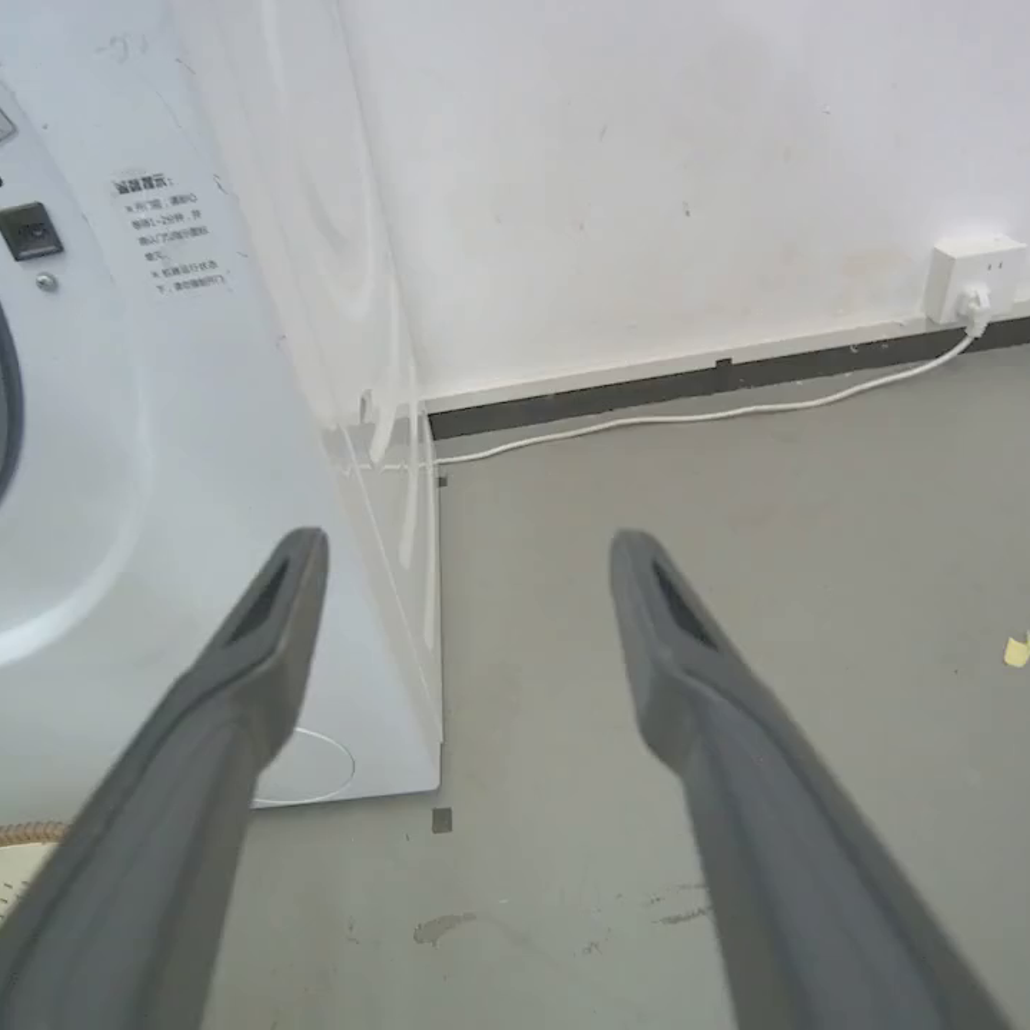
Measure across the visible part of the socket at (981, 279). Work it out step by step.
Real size ≈ 10.5 cm
Edge pixels: (929, 279), (1019, 279)
Apparent size = 1019 − 929 = 90 px
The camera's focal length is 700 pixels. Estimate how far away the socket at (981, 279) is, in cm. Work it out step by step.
Distance from the camera = focal length × real size ÷ apparent size = 700 × 10.5 ÷ 90 = 81.7 cm
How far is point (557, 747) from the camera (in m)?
0.598
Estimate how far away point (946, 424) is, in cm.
81.6
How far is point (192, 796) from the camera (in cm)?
6.7
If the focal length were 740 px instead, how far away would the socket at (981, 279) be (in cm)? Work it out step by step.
Distance from the camera = focal length × real size ÷ apparent size = 740 × 10.5 ÷ 90 = 86.3 cm
